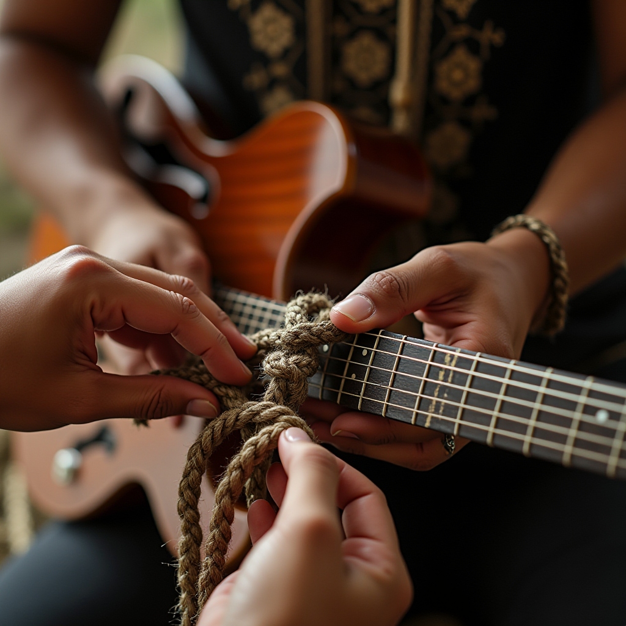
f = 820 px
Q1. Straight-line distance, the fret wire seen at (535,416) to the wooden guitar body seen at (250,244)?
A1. 312 millimetres

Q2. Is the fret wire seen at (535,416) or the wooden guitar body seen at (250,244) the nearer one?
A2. The fret wire

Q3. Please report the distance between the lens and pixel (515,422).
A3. 400 millimetres

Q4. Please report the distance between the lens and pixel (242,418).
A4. 433 millimetres

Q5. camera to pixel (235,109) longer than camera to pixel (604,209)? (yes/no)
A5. Yes

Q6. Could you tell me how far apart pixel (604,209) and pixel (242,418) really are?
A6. 330 millimetres

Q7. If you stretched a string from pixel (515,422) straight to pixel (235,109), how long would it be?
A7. 494 millimetres

